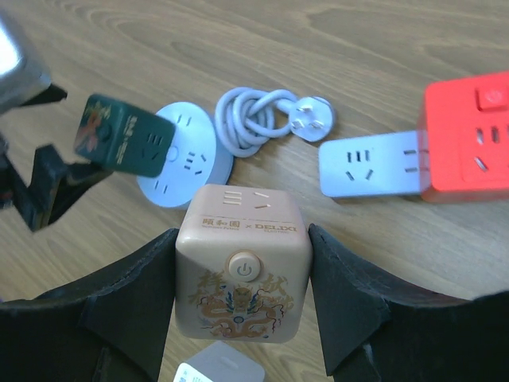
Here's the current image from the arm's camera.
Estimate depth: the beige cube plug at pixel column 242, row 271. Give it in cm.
approx. 12.4 cm

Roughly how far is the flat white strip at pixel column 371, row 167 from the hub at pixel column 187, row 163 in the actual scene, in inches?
approx. 6.1 in

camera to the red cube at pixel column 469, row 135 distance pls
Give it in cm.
approx. 15.6 cm

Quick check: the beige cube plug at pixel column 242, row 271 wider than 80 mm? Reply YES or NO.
NO

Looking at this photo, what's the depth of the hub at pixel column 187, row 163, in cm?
approx. 28.3 cm

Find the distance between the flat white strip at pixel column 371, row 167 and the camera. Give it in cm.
approx. 22.9 cm

